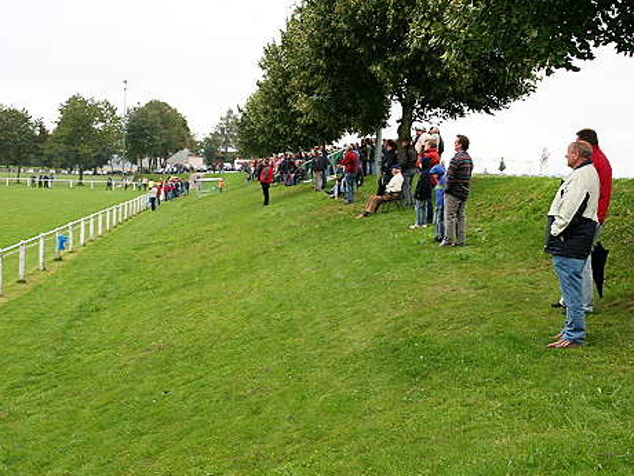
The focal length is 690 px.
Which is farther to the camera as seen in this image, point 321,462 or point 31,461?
point 31,461

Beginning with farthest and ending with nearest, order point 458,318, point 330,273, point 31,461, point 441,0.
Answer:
1. point 441,0
2. point 330,273
3. point 458,318
4. point 31,461

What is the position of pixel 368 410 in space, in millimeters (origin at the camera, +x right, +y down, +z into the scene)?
(521, 1740, 7000)

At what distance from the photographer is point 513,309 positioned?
926 cm

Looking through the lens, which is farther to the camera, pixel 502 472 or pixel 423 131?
pixel 423 131

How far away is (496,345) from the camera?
7.85m

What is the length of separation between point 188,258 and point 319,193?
9578 millimetres

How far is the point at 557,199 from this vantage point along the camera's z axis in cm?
768

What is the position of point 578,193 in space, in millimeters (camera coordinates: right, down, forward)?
(2747, -463, 7370)

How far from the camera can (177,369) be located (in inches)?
408

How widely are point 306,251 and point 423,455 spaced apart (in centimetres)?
1157

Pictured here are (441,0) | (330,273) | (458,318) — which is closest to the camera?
(458,318)

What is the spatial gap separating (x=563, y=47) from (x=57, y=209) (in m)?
39.9

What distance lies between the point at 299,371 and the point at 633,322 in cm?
401

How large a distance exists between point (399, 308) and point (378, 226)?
7.11 meters

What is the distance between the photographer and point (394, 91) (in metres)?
21.3

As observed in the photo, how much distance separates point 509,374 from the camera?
6.97 meters

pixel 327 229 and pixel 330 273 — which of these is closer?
pixel 330 273

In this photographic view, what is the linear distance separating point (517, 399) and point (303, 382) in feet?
9.48

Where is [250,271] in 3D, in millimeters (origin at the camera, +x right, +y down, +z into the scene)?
(-1638, 811, 16942)

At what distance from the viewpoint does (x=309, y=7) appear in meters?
23.3

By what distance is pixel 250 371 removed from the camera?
9.45 m

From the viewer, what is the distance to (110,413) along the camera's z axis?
8.91m
